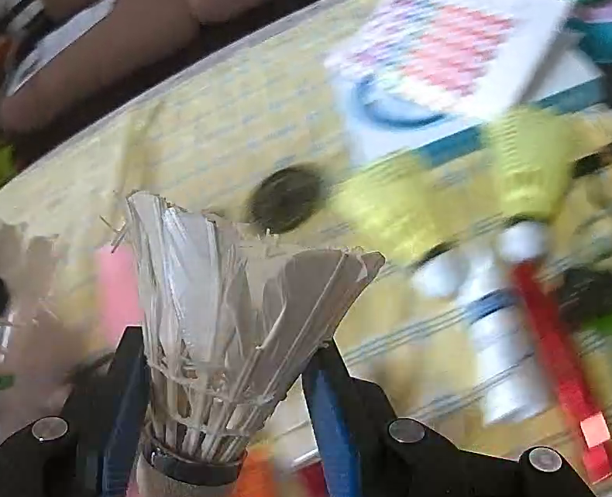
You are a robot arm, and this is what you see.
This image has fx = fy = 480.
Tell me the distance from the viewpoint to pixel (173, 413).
Pixel (173, 413) sits about 9.9 cm away.
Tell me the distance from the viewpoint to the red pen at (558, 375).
The red pen at (558, 375) sits about 19.2 cm away.
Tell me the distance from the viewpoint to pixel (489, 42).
Pixel (489, 42) sits about 29.0 cm away.
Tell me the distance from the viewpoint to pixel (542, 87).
Pixel (542, 87) sits about 27.9 cm away.
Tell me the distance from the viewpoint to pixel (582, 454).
Pixel (582, 454) sits about 17.7 cm away.
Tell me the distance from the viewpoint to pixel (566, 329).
Pixel (566, 329) sits about 20.2 cm away.
